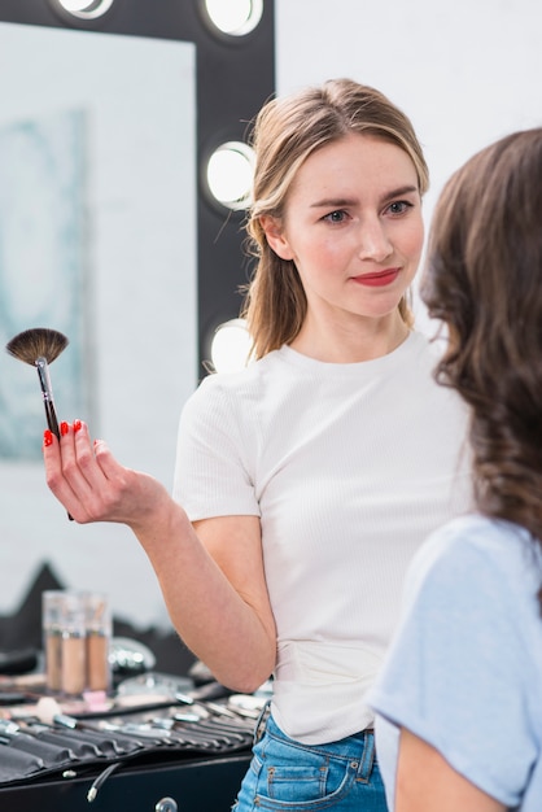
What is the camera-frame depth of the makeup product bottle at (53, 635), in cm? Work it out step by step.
Edges: (51, 590), (51, 690)
True span parallel to the image plane ≈ 16.5 cm
Span in the image = 690 - 590 = 100 px
Focal length ≈ 1220 px
Distance from the camera = focal length × true span / span in the image = 1220 × 16.5 / 100 = 201.3 cm
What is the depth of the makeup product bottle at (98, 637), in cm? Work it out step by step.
Edges: (98, 594), (97, 691)
True span parallel to the image plane ≈ 16.2 cm
Span in the image = √((98 - 97)² + (691 - 594)²) = 97 px
Distance from the camera = focal length × true span / span in the image = 1220 × 16.2 / 97 = 203.8 cm
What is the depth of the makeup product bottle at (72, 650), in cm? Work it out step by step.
Edges: (74, 593), (73, 695)
True span parallel to the image plane ≈ 16.7 cm
Span in the image = √((74 - 73)² + (695 - 593)²) = 102 px
Distance from the camera = focal length × true span / span in the image = 1220 × 16.7 / 102 = 199.7 cm
